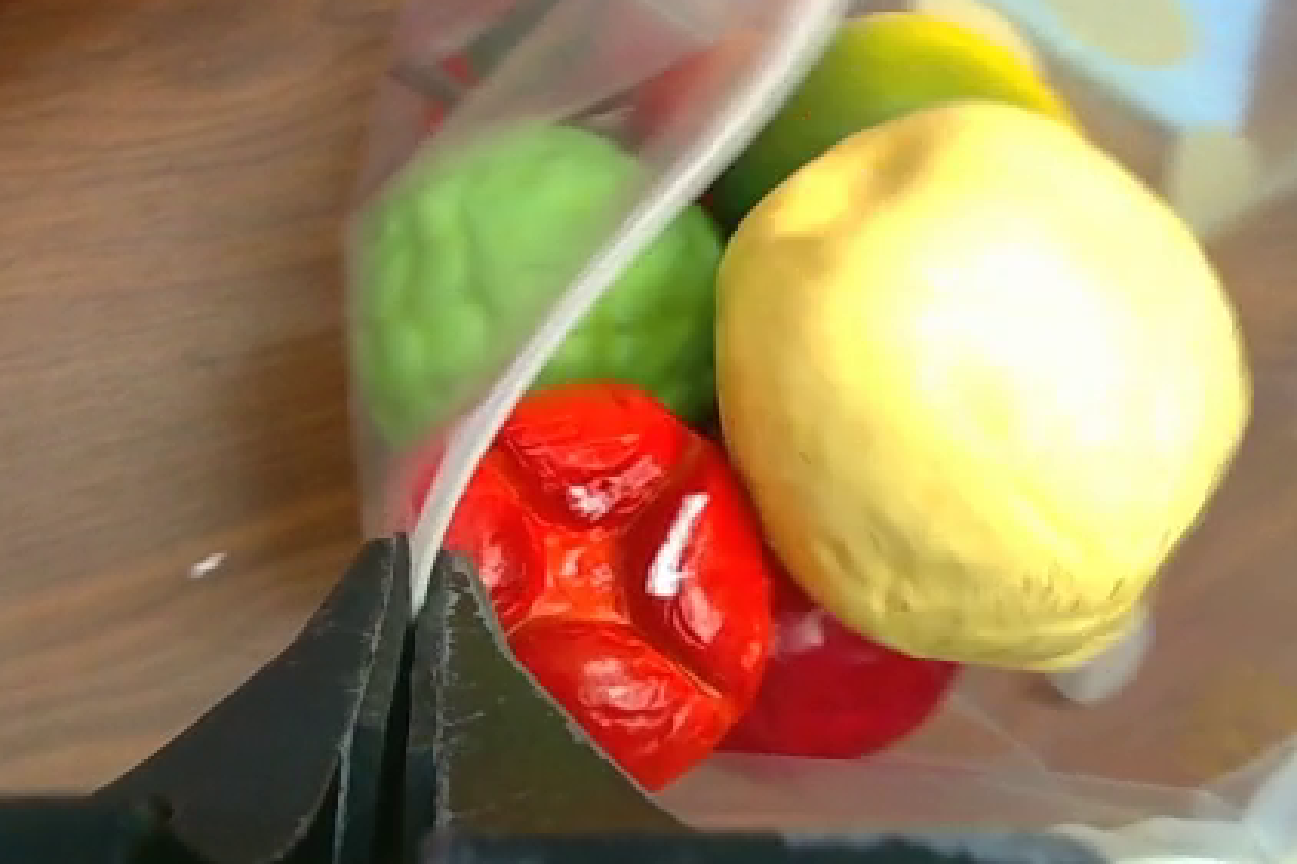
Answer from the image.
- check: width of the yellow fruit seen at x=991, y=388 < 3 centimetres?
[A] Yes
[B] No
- B
